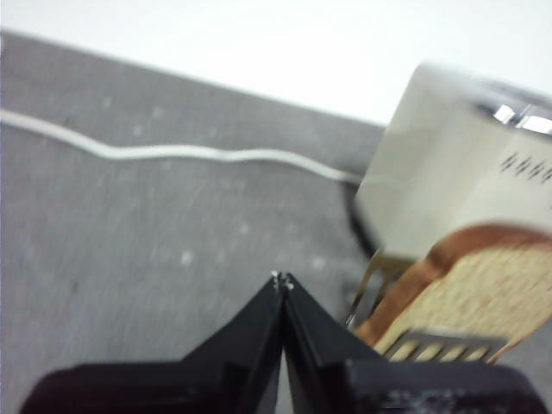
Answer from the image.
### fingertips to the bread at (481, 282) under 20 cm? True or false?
True

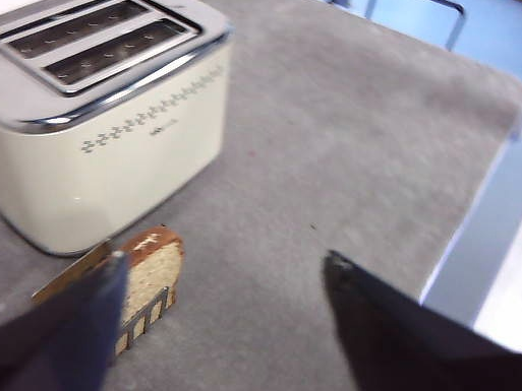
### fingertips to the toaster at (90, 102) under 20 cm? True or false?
False

